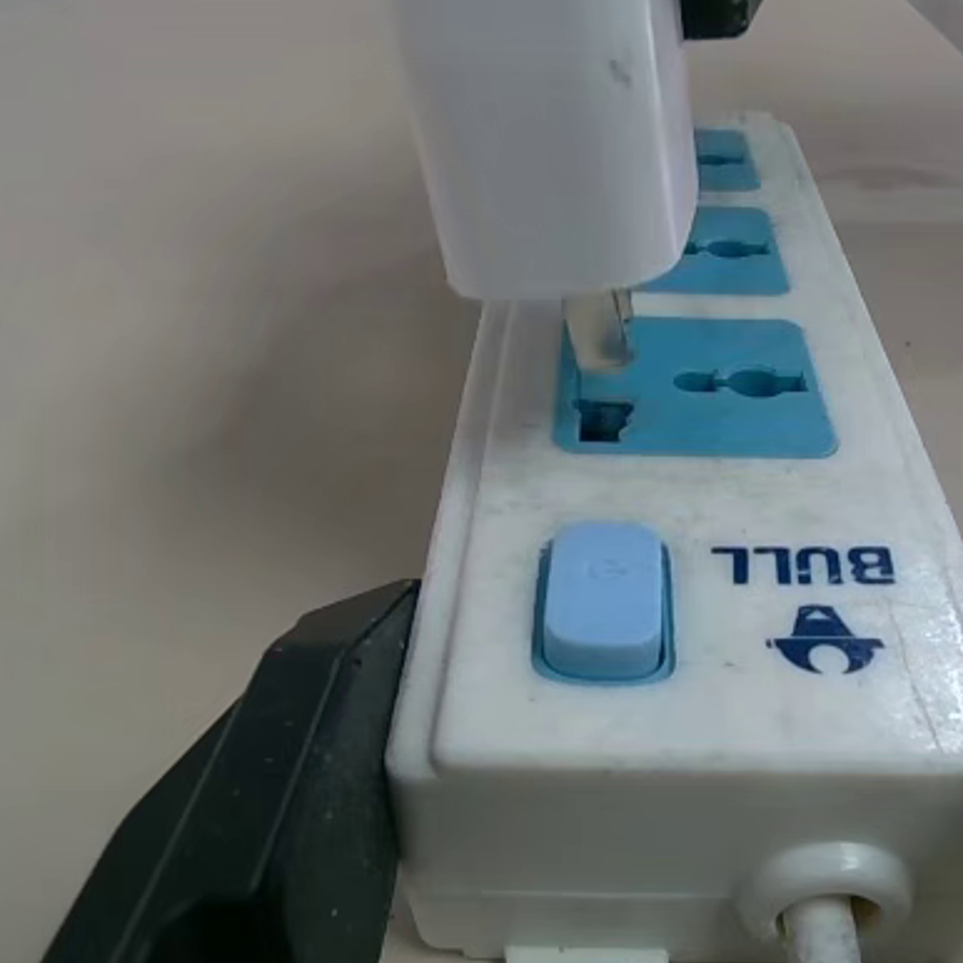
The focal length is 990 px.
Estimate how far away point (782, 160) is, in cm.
19.0
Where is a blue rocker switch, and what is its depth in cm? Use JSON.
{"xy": [602, 602], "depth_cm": 9.0}
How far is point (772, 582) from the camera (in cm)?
9.7
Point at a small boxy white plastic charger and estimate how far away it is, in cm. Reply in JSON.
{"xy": [540, 106], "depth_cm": 7.9}
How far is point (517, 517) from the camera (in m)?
0.103
